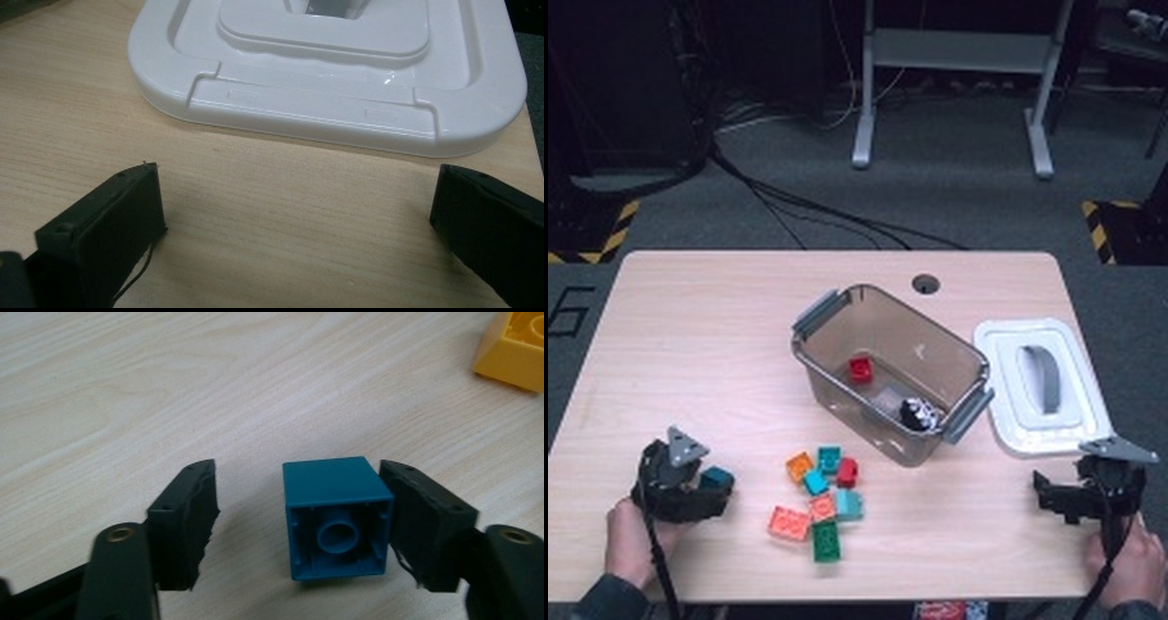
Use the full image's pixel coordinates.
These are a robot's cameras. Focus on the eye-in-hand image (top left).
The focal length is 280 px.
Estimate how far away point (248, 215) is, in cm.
9.7
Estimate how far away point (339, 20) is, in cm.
12.7
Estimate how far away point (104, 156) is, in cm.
10.8
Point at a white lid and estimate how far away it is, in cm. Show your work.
Position in the image: (333, 71)
Opposite edges: (136, 79), (525, 79)
Size in pixels = 525 - 136 = 389 px
Real size ~ 15.4 cm
Distance from the camera = focal length * real size / size in pixels = 280 * 15.4 / 389 = 11.1 cm
